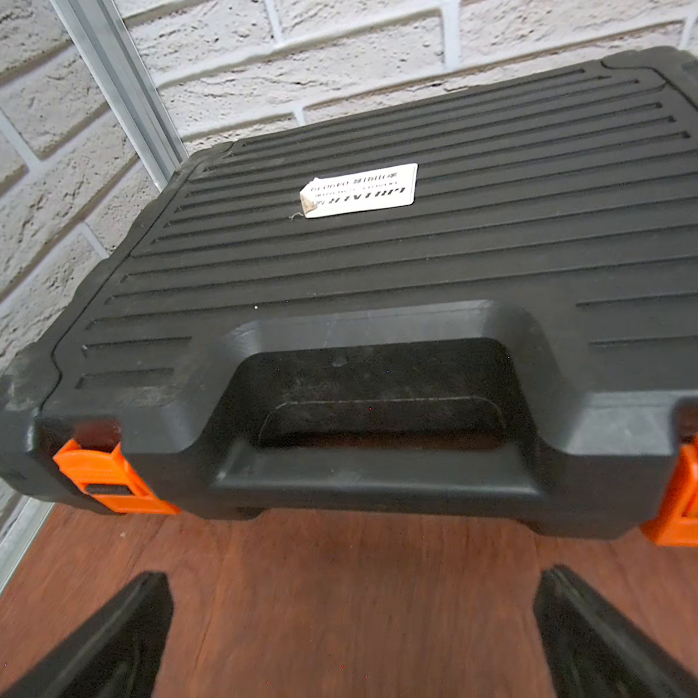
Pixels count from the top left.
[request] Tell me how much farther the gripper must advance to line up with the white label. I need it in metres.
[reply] 0.165 m.
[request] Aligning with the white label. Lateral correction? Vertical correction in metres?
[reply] Right by 0.001 m, up by 0.066 m.
